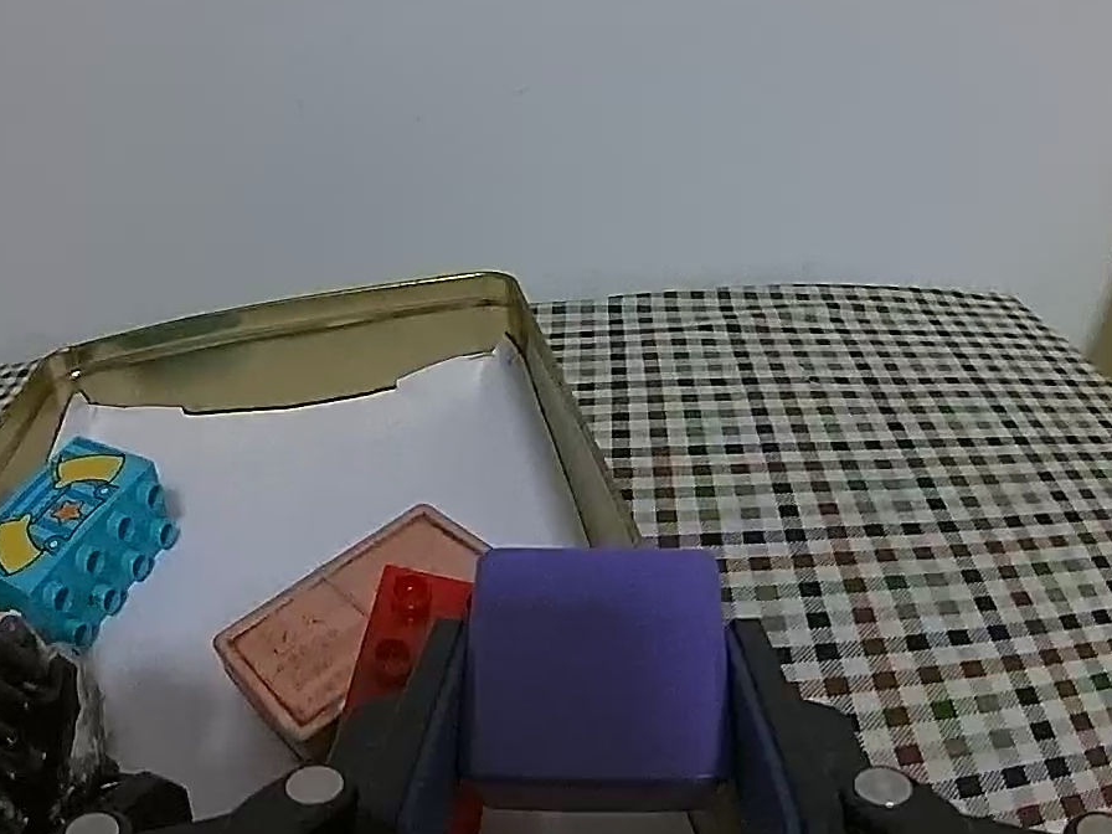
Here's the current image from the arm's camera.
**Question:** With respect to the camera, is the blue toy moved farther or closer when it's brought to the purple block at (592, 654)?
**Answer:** Closer.

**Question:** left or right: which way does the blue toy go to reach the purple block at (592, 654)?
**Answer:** Right.

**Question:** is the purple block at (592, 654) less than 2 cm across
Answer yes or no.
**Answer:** No.

